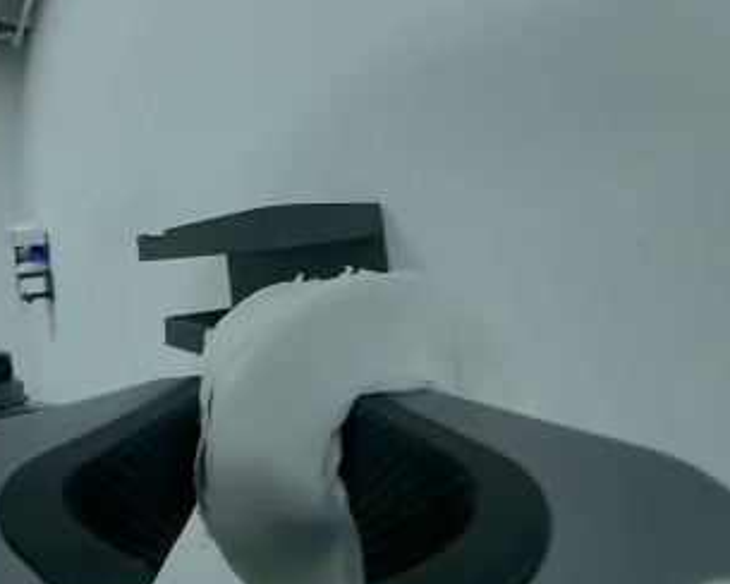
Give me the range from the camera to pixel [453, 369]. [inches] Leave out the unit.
4.3
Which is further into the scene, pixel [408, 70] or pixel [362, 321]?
pixel [408, 70]
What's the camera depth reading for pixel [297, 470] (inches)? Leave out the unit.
3.7
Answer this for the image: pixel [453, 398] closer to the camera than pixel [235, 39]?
Yes.
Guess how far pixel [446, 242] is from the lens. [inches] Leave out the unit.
8.3
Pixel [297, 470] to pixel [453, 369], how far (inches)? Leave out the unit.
2.0
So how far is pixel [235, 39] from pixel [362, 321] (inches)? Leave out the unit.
12.6
